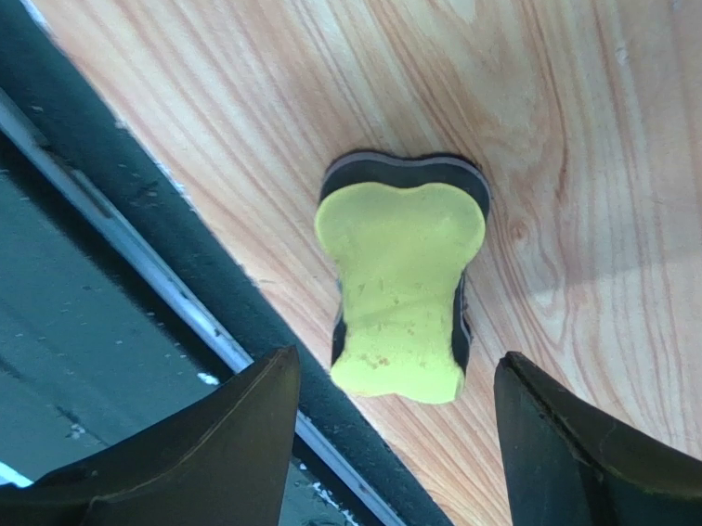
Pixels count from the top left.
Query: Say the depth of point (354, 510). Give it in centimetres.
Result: Approximately 26.0 centimetres.
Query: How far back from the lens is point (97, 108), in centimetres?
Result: Maybe 16.0 centimetres.
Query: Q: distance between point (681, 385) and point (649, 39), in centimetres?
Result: Best guess: 11.0 centimetres.
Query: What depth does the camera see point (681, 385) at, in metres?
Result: Depth: 0.174 metres.
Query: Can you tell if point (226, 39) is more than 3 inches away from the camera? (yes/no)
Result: yes
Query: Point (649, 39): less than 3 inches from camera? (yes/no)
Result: no
